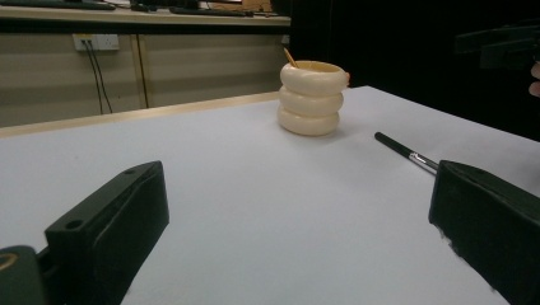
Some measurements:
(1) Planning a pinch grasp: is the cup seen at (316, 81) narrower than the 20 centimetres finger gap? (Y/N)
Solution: Y
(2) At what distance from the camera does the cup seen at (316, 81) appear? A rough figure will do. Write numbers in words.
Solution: thirty-nine centimetres
